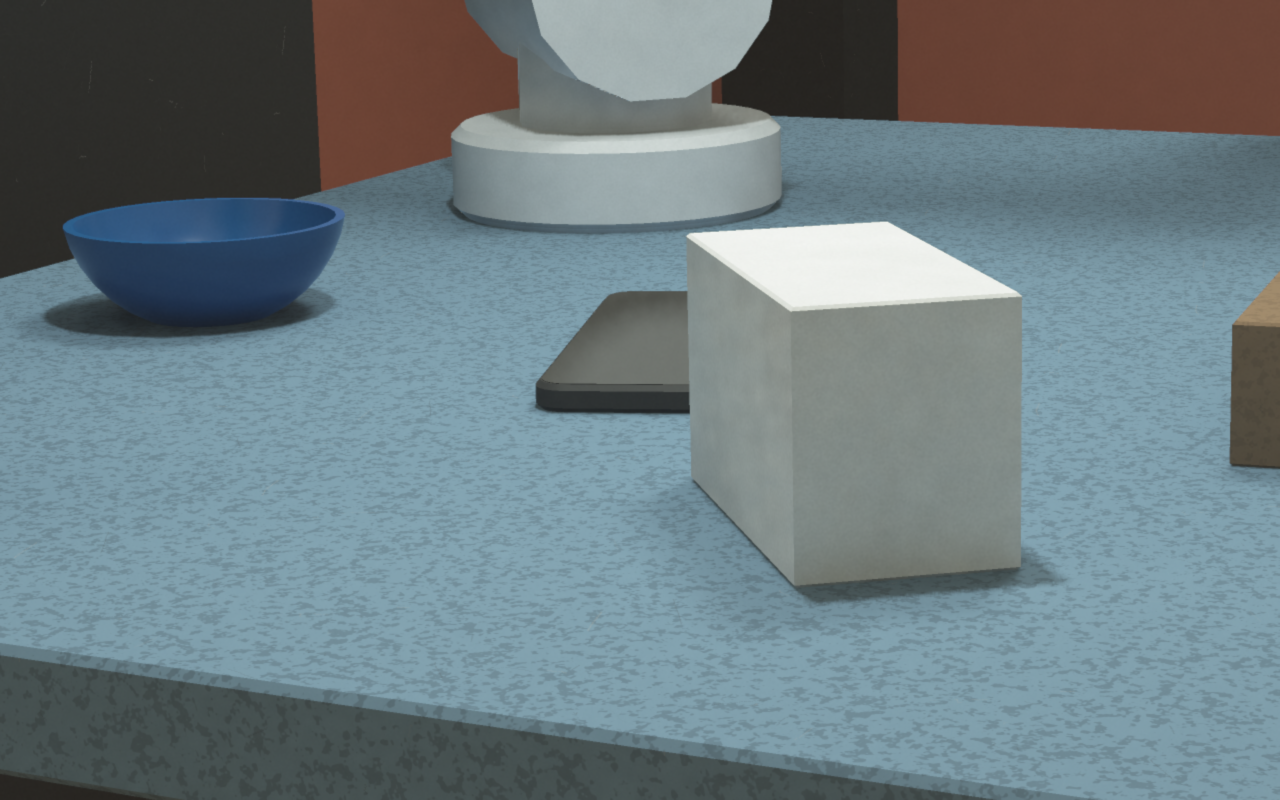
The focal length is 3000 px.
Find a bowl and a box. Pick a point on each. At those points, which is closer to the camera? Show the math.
Bowl: pixel (205, 267), depth ≈ 95.1 cm
Box: pixel (856, 401), depth ≈ 66.1 cm
Depths: 66.1 < 95.1
Closer: box
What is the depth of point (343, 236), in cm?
114.7
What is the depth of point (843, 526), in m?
0.667
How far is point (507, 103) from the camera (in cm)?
367.4
